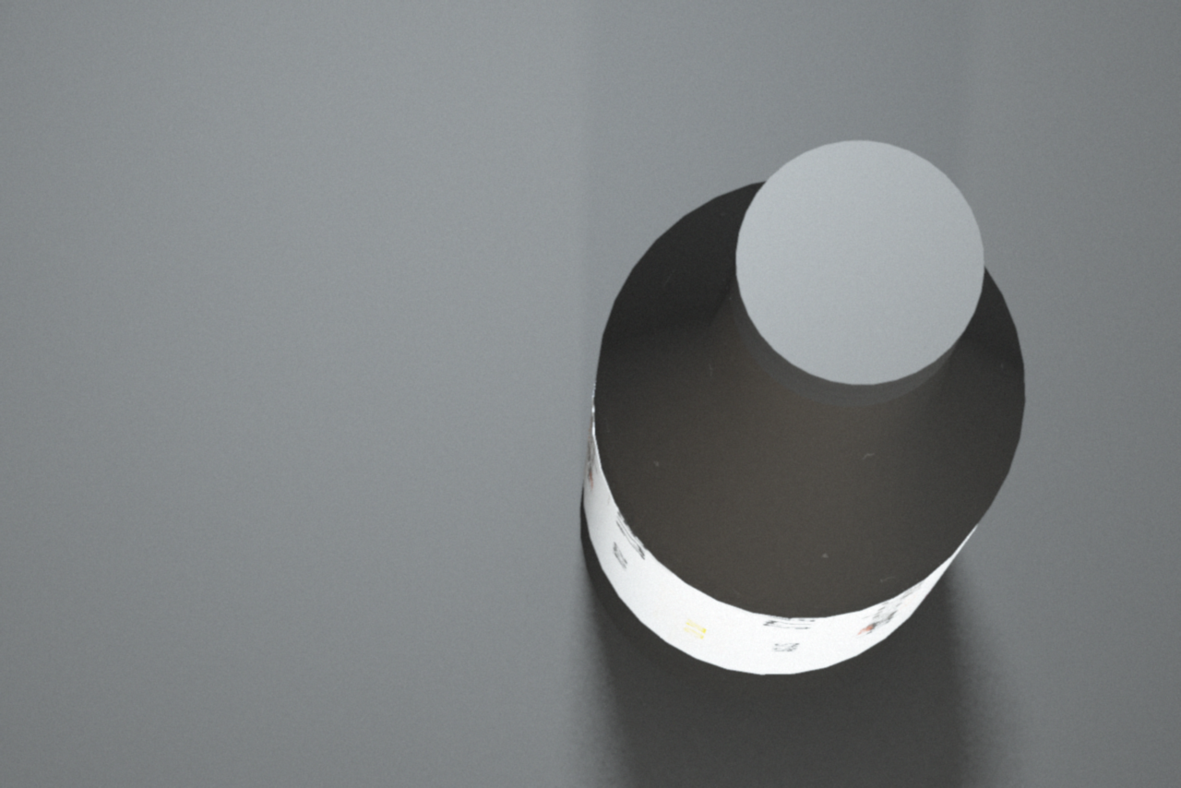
(1) Depth to the bottle at column 797, row 421, please. Reply in plain English.
Solution: The depth is 0.619 m.
(2) Depth to the surface at column 948, row 619, please. Reply in plain English.
Solution: The depth is 0.813 m.
(3) Depth to the surface at column 595, row 569, please. Reply in plain English.
Solution: The depth is 0.792 m.
(4) Depth to the surface at column 297, row 727, please. Reply in plain English.
Solution: The depth is 0.808 m.
(5) Depth to the surface at column 568, row 142, please. Reply in plain English.
Solution: The depth is 0.825 m.
(6) Depth to the surface at column 750, row 179, please. Reply in plain English.
Solution: The depth is 0.825 m.
(7) how far away is the surface at column 614, row 416 from the camera in this shot
Reply in plain English.
Solution: 0.673 m.
(8) what is distance of the surface at column 635, row 319 to the camera
Reply in plain English.
Solution: Roughly 0.669 m.
